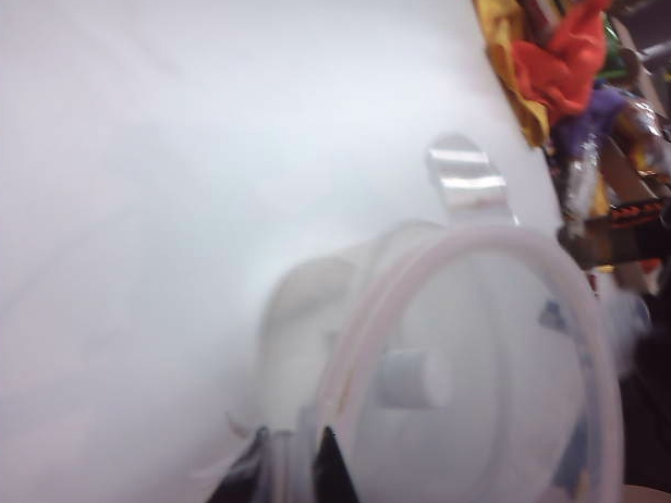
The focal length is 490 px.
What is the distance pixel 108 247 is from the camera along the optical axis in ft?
0.70

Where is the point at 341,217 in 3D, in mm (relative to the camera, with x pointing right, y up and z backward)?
(4, 24, -345)

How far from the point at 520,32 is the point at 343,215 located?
1.671 ft

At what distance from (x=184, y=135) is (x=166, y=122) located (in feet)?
0.04

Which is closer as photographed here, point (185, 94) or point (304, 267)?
point (185, 94)

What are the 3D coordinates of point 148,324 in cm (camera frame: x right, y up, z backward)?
(-8.3, -3.3, -22.2)

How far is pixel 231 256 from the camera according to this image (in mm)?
264

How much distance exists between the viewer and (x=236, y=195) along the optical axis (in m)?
0.28

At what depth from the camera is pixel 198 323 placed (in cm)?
24.2

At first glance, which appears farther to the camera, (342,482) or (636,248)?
(636,248)

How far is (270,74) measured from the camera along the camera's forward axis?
316mm

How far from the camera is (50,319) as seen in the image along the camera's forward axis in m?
0.19

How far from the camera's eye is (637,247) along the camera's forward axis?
67.0cm

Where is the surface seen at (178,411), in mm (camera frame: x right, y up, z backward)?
(-71, -72, -225)

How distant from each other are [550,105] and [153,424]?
729mm

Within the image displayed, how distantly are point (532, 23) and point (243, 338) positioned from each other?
63.9 cm

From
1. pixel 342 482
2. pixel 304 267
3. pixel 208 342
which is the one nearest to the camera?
pixel 342 482

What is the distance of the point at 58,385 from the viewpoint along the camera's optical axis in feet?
0.62

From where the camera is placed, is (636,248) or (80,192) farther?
(636,248)

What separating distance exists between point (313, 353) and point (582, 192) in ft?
2.03

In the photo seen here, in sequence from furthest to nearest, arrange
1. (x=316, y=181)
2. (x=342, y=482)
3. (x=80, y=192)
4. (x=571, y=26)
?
(x=571, y=26) > (x=316, y=181) > (x=80, y=192) > (x=342, y=482)

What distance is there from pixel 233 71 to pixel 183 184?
8.5 centimetres

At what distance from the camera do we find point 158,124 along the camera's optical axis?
24.6 centimetres
